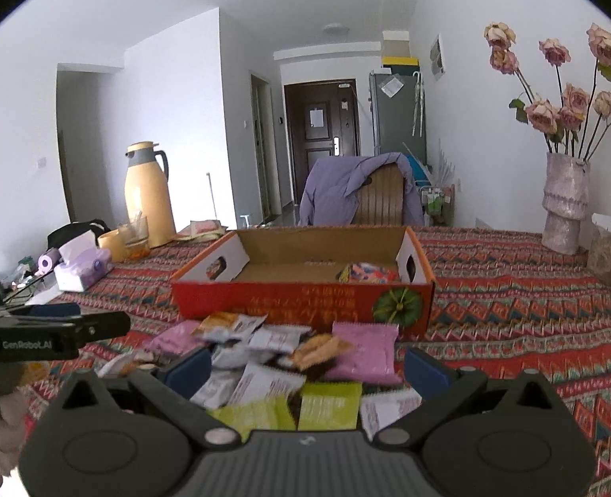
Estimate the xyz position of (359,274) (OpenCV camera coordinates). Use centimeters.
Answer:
(7.3, 3.5, 40.0)

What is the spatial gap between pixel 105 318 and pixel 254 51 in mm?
4147

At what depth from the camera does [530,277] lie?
1.382 feet

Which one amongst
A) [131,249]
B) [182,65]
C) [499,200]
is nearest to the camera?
[131,249]

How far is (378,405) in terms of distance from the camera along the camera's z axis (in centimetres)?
21.3

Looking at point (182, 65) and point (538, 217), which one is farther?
point (182, 65)

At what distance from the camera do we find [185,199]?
301.0 cm

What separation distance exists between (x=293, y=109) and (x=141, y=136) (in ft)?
8.482

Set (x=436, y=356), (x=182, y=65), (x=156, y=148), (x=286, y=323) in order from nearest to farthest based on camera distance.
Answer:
(x=436, y=356) < (x=286, y=323) < (x=182, y=65) < (x=156, y=148)

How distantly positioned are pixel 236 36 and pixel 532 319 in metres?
3.713

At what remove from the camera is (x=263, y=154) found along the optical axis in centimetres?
387.8

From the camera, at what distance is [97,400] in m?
0.055

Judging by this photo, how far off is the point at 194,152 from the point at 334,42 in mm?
2786

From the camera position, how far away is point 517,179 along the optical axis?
969 millimetres

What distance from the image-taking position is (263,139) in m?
4.050

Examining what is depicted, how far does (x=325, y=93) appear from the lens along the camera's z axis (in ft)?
14.352

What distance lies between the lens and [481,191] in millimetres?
1390

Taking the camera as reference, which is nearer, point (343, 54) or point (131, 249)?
point (131, 249)

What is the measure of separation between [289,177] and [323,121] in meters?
1.105

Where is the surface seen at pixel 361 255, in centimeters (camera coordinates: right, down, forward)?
(10.1, 1.3, 53.2)

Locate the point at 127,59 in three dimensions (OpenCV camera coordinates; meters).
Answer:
(-2.119, -2.357, 2.535)

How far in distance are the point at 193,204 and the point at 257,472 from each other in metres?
3.254

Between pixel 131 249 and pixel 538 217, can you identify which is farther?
pixel 538 217
